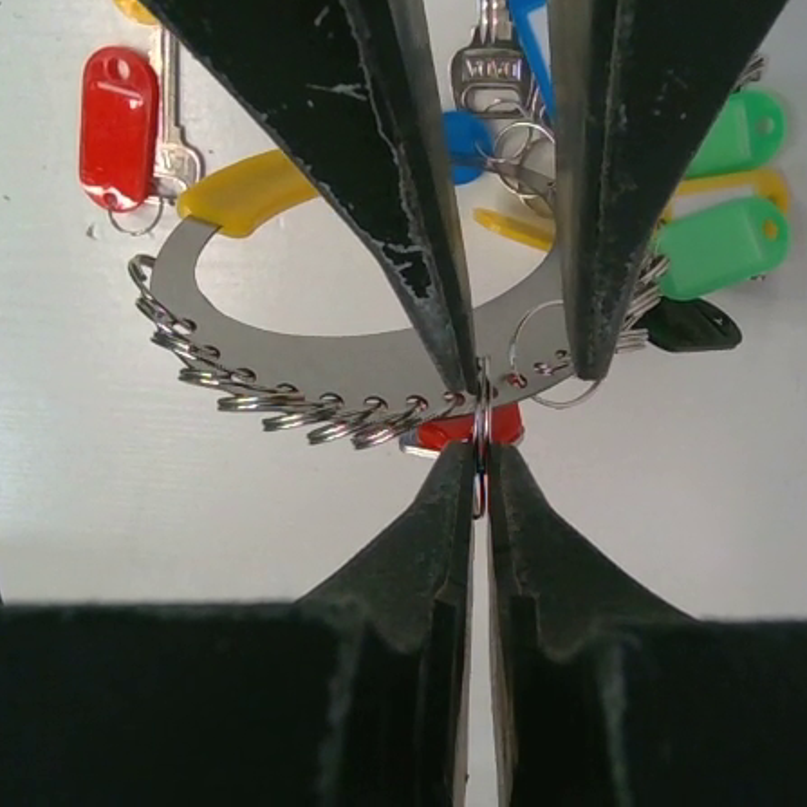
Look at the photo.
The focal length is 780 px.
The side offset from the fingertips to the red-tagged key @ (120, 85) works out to eleven centimetres to the left.
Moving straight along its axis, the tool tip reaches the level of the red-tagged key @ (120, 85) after thirteen centimetres.
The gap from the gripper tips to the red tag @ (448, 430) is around one centimetre.
